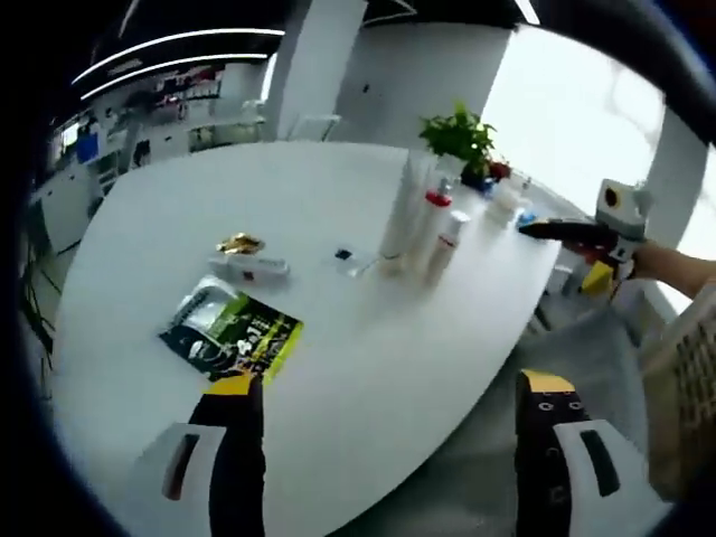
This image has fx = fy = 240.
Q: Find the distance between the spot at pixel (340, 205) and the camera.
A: 52.3 centimetres
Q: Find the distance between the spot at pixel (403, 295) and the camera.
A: 34.4 centimetres
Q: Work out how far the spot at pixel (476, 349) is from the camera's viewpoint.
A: 29.7 centimetres
